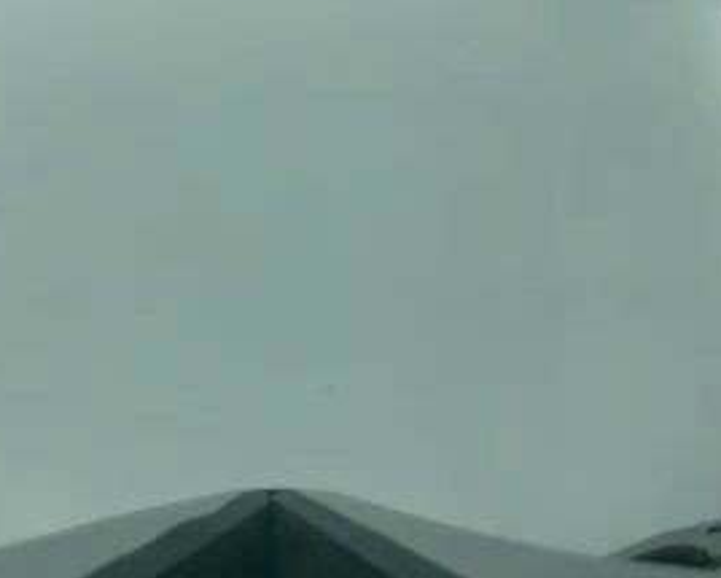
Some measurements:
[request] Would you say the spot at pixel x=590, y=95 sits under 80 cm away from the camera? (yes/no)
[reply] Yes
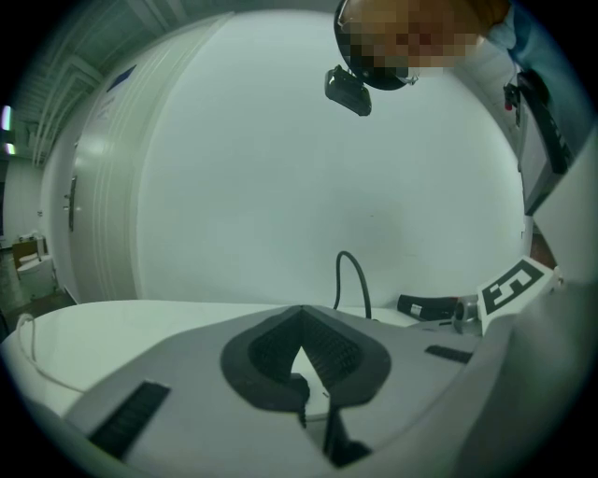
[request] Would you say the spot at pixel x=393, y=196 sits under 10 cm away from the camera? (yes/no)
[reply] No
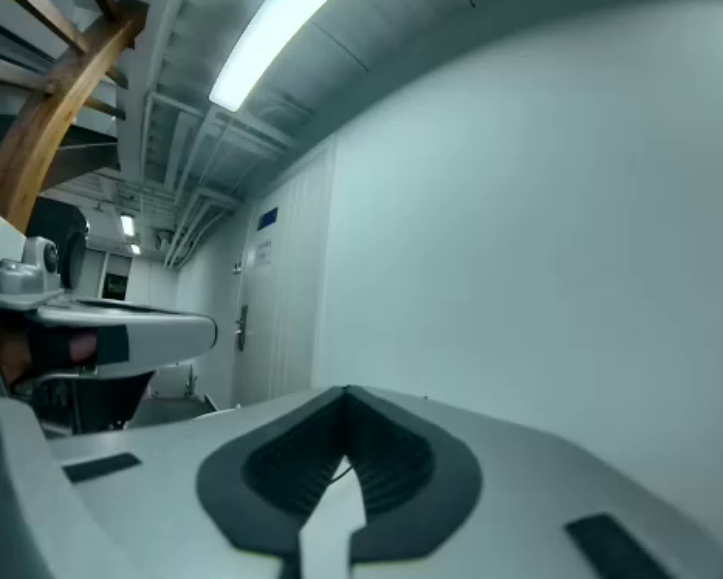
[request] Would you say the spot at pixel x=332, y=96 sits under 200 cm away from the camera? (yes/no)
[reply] Yes
